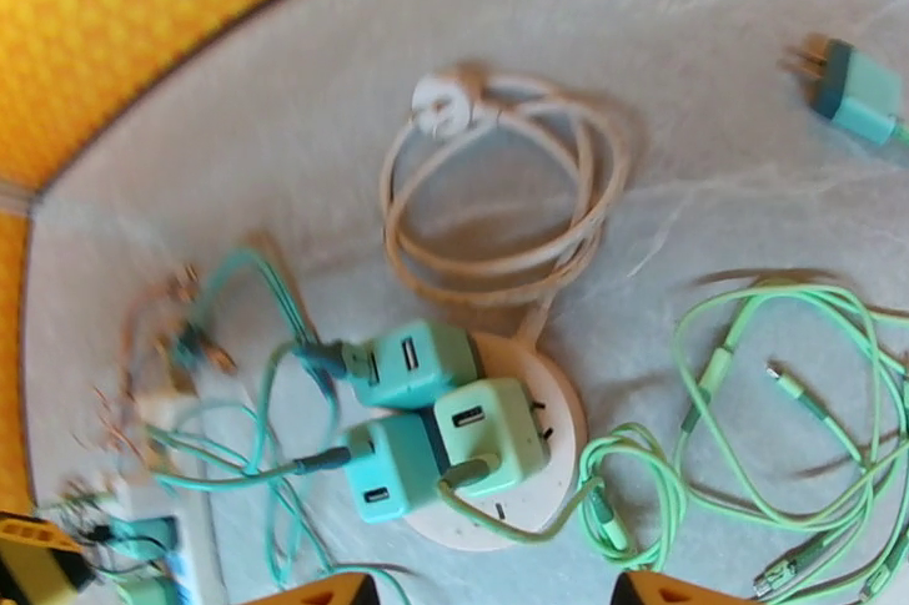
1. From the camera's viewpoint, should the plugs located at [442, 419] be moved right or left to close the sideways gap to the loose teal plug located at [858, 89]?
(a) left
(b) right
(b) right
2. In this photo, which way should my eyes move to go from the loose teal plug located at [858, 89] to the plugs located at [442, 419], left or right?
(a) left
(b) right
(a) left
